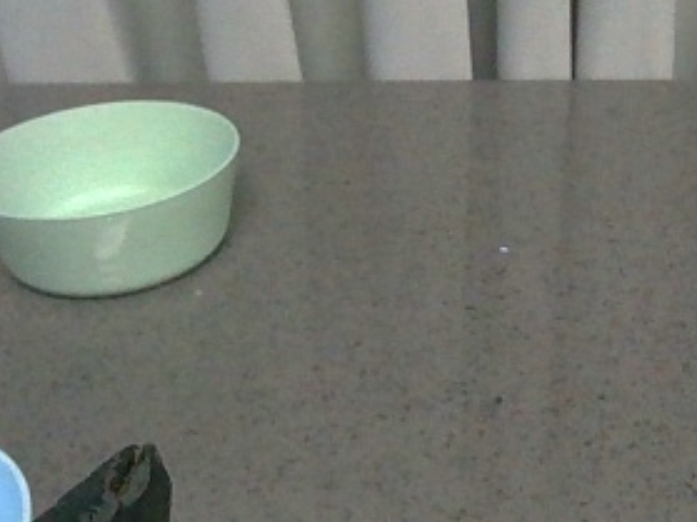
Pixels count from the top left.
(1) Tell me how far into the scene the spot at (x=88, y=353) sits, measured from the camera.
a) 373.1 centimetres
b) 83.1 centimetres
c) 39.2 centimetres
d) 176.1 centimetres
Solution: c
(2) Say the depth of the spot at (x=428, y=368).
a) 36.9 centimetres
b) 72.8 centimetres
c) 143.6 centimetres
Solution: a
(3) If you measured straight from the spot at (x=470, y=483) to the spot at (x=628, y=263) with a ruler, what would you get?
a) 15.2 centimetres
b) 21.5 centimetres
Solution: a
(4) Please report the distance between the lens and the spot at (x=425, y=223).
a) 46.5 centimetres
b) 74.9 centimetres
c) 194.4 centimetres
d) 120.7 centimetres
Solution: a
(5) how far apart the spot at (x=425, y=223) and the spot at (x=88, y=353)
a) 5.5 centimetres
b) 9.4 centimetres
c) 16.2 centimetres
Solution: c
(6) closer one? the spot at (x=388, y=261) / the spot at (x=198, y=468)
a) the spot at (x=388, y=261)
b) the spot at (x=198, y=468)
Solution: b
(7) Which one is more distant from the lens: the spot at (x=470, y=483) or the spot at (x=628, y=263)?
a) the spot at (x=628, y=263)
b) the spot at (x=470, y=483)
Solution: a
